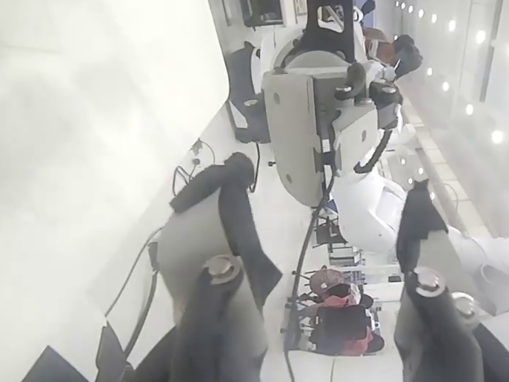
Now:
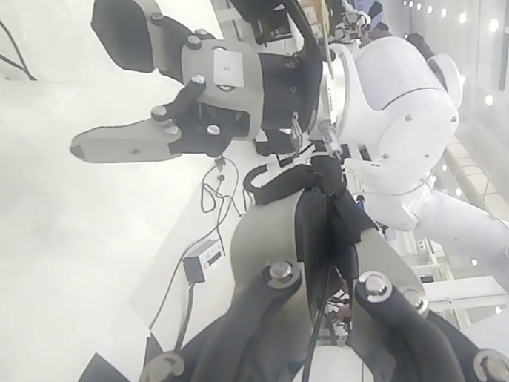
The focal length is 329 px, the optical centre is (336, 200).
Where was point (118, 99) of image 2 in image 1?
[90, 71]
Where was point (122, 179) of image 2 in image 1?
[87, 161]
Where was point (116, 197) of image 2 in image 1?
[79, 181]
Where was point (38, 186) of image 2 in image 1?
out of view
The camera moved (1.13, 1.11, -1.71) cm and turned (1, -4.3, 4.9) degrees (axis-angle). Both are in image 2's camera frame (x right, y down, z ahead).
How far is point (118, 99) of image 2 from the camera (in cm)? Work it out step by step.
Match in image 1: (90, 71)
Lens distortion: small
Corrected for the turn = (90, 71) rotated by (-1, 4.3, -4.9) degrees = (119, 103)
Shift in y = 103 − 99 = 4 px, too small to triangulate
Depth ≈ 38.1 cm
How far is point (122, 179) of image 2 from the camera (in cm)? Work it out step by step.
Match in image 1: (87, 161)
Lens distortion: small
Corrected for the turn = (87, 161) rotated by (-1, 4.3, -4.9) degrees = (122, 188)
Shift in y = 188 − 179 = 9 px, too small to triangulate
Depth ≈ 36.6 cm
